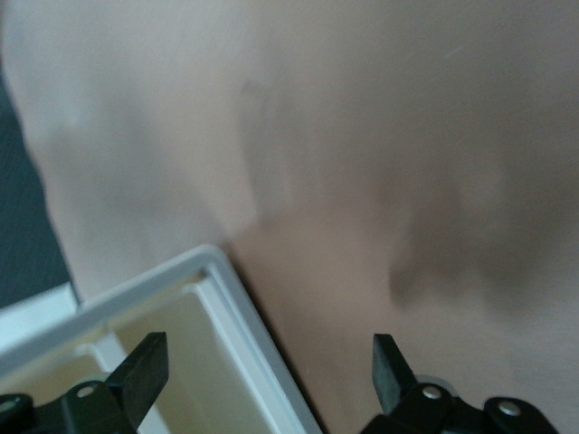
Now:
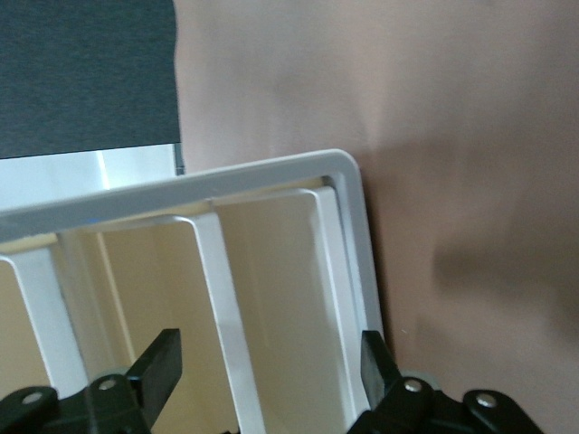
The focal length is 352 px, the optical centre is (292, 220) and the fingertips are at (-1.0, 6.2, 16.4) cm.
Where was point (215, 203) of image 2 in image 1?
[113, 323]
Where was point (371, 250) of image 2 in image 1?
[259, 317]
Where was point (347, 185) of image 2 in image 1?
[220, 271]
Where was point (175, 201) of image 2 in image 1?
[73, 333]
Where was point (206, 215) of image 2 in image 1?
[106, 337]
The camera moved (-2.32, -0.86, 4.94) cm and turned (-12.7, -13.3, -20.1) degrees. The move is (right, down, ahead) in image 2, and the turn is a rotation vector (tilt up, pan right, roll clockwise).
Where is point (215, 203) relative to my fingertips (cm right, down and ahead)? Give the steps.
Same point in image 1: (113, 323)
Lens distortion: small, but the parallax is too slight for a reliable depth
Depth by eye ≈ 16.4 cm
Right of the camera = (x - centre x) · depth / focal length = (215 - 292) · 16.4 / 352 = -3.6 cm
Down from the camera = (y - centre y) · depth / focal length = (203 - 220) · 16.4 / 352 = -0.8 cm
Offset = (right, down, depth) - fingertips = (-3.6, -0.8, 16.4) - (-1.0, 6.2, 16.4) = (-2.6, -7.0, 0.0) cm
Between the fingers? no
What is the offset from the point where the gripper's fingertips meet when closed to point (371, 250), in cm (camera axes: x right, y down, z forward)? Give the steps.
Same point in image 1: (259, 317)
Lens distortion: small
With the camera's turn undone = (259, 317) rotated by (12.7, 13.3, 20.1) degrees = (323, 235)
Shift in x = 323 - 371 = -48 px
Pixels from centre = 323 - 292 = 31 px
Depth = (focal length · move right - pixels from centre · move ahead) / shift = (352 · (-2.32) - 31 · 4.94) / (-48) = (-816.64 - 153.14) / (-48) = -969.78 / (-48) = 20.2 cm
Right of the camera = (x - centre x) · depth / focal length = (371 - 292) · 20.2 / 352 = 4.5 cm
Down from the camera = (y - centre y) · depth / focal length = (250 - 220) · 20.2 / 352 = 1.7 cm
Offset = (right, down, depth) - fingertips = (4.5, 1.7, 20.2) - (-1.0, 6.2, 16.4) = (5.5, -4.5, 3.8) cm
Between the fingers? no
